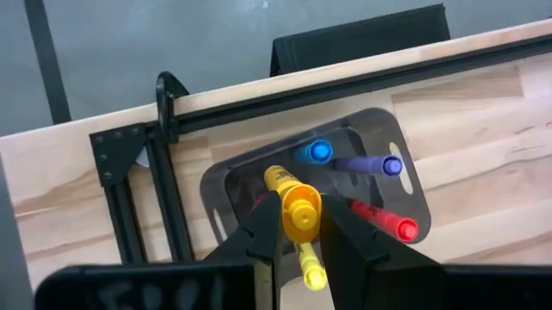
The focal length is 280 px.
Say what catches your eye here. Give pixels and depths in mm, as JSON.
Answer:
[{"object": "yellow marker", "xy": [301, 213], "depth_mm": 98}]

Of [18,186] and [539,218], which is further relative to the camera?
[539,218]

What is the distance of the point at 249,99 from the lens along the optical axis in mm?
317

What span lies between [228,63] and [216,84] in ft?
0.334

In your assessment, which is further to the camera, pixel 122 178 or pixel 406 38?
pixel 406 38

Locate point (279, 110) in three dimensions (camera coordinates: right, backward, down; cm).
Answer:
(0.2, -33.0, -5.5)

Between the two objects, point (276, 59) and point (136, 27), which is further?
point (136, 27)

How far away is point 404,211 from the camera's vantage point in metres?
0.302

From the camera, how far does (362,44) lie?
0.694m

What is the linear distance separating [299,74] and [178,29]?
1025 mm

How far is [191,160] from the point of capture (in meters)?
0.332

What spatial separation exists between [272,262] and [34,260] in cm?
39.3

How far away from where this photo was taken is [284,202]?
0.103 metres

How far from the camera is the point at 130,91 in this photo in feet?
3.768

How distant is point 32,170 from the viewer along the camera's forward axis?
0.320 m

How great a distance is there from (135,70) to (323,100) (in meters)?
1.083

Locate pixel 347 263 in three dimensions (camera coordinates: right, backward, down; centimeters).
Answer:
(1.8, -7.3, 2.8)

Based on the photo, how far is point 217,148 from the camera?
0.334 metres
